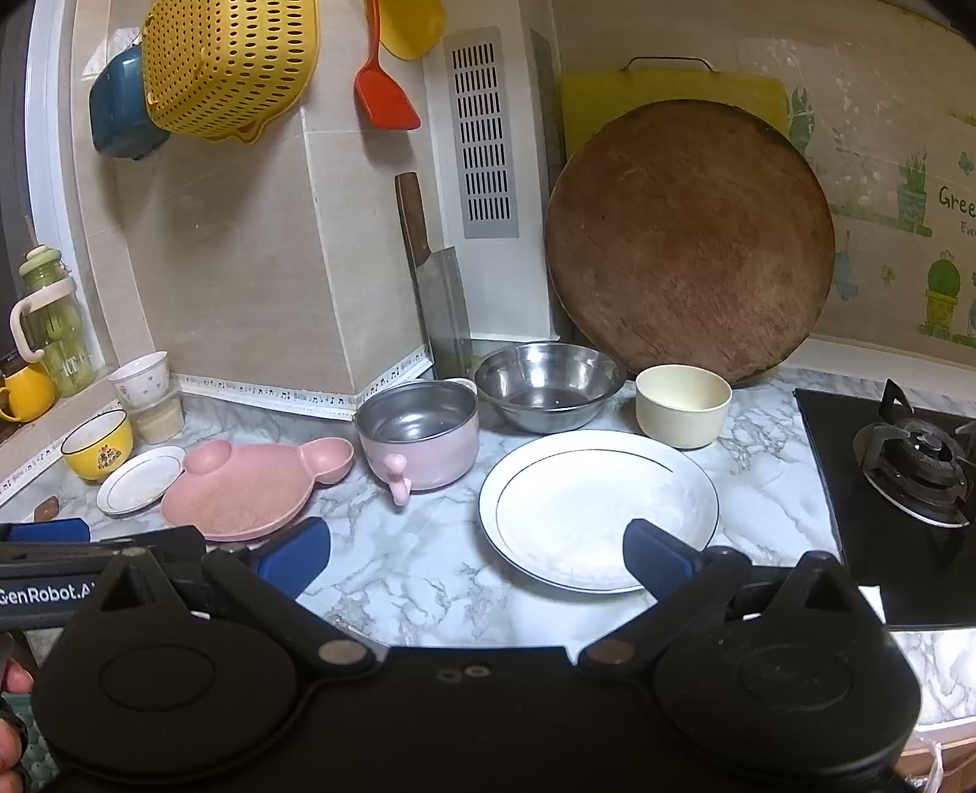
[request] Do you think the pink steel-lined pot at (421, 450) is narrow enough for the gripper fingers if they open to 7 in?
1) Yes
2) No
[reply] 1)
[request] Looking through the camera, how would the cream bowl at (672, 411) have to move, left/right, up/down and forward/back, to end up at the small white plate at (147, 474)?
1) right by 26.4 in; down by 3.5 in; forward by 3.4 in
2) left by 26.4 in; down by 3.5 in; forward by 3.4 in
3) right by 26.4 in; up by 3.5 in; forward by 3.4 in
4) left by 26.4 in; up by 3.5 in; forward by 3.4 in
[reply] 2)
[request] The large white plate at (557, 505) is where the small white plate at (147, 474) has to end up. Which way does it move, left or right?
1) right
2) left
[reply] 1)
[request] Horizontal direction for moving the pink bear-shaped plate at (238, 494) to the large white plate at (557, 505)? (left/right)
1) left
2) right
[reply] 2)
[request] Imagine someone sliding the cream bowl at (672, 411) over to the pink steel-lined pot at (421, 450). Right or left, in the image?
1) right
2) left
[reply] 2)
